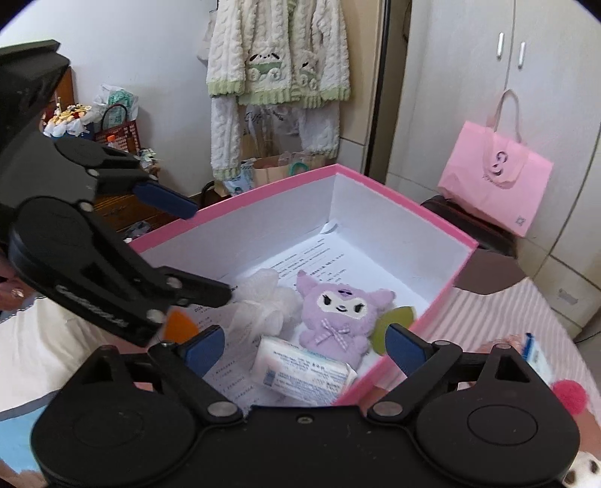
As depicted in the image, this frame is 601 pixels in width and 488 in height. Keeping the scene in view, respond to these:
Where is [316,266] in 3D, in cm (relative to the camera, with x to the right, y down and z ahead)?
(1.5, 0.1, 36.6)

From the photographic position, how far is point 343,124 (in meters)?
1.152

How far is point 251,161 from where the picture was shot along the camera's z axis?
4.336 feet

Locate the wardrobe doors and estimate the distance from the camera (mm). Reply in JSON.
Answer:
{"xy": [507, 94], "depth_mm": 569}

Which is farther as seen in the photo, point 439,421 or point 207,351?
point 207,351

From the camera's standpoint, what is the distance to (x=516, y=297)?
36.2cm

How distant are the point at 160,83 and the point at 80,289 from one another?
1.494 m

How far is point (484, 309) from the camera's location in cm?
33.0

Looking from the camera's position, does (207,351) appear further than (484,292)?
No

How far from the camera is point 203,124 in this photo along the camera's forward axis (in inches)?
53.90

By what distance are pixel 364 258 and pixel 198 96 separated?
4.648ft

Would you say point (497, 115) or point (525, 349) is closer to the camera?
point (525, 349)

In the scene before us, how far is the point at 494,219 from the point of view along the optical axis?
682mm

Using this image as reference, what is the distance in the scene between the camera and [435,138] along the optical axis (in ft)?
2.705

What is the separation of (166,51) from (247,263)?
54.43 inches

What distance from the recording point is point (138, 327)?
0.338 ft

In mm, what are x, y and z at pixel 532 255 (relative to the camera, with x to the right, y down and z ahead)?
(816, -36, 762)

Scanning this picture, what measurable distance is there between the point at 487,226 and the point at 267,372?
0.809 meters
